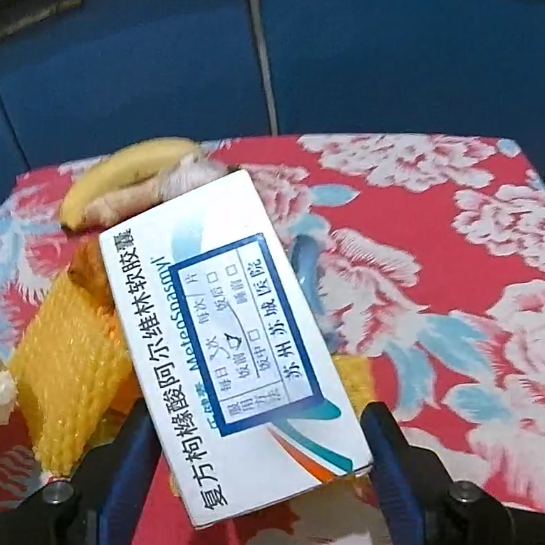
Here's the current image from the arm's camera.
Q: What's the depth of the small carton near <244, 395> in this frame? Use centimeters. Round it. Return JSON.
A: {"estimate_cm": 11}
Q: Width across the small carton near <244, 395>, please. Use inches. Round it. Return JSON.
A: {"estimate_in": 2}
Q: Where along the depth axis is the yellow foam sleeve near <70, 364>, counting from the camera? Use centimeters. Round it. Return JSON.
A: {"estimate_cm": 18}
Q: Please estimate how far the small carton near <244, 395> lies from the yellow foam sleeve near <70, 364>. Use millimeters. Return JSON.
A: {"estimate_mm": 115}
